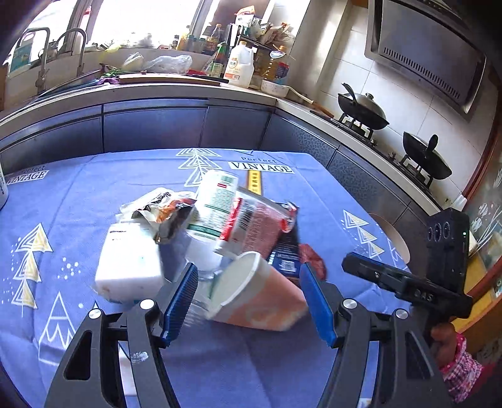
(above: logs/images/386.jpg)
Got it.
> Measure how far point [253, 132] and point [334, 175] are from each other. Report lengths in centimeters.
43.4 cm
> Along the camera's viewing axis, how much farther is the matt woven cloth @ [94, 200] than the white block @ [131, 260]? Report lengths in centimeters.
9.1 cm
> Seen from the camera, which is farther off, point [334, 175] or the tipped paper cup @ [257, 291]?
Point [334, 175]
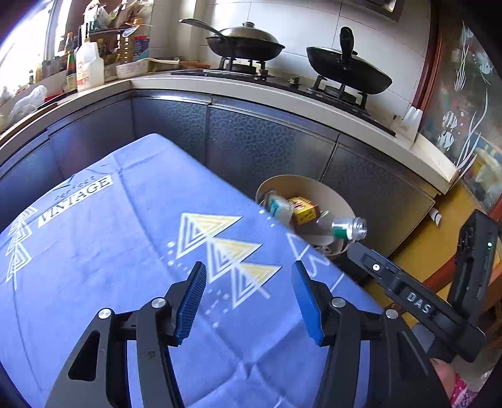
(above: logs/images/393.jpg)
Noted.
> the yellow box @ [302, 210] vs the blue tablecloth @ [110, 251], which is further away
The yellow box
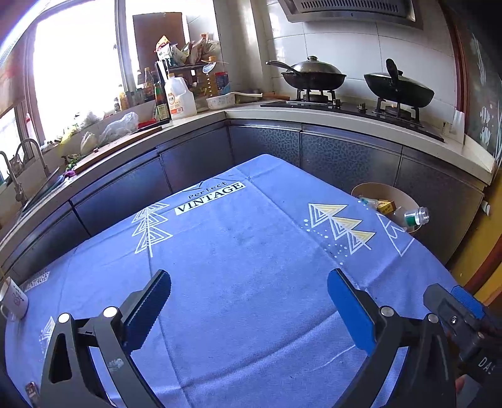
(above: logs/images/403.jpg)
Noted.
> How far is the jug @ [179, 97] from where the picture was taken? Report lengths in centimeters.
76.7 cm
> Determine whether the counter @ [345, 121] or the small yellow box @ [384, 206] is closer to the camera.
The small yellow box
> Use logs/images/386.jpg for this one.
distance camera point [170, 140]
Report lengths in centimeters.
61.1 cm
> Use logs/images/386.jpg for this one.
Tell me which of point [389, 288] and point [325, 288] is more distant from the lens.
Point [389, 288]
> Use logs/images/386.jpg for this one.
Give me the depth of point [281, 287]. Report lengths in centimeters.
14.6 cm
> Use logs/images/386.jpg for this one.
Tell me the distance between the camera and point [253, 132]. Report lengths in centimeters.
87.7 cm
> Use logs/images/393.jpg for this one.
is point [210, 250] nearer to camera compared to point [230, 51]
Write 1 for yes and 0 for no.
1
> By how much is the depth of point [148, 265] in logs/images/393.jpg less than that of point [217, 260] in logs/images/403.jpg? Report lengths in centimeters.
10.1 cm
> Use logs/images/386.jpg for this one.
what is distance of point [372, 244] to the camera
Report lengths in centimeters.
35.7 cm
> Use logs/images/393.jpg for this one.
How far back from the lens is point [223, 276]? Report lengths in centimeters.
19.8 cm
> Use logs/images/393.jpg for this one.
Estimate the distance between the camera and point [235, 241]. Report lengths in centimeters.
22.8 cm
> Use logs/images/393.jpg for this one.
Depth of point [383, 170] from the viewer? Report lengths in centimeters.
40.4 cm
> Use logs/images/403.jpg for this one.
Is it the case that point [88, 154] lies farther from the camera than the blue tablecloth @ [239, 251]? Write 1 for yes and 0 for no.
1
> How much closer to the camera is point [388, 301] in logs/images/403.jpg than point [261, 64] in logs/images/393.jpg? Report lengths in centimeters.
37.3 cm
